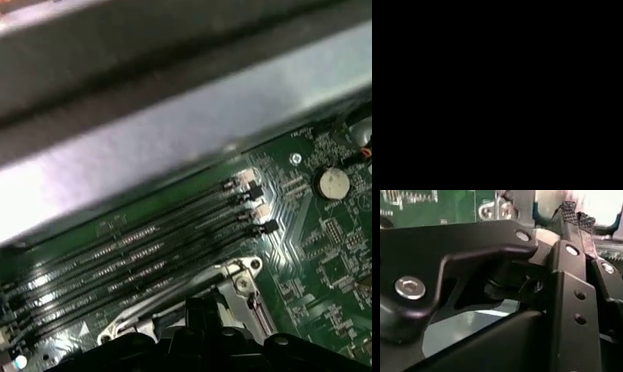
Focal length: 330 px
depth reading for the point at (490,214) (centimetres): 18.0
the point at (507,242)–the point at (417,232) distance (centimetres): 2.7
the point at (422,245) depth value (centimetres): 8.8
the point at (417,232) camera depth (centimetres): 9.2
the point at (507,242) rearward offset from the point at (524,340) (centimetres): 2.5
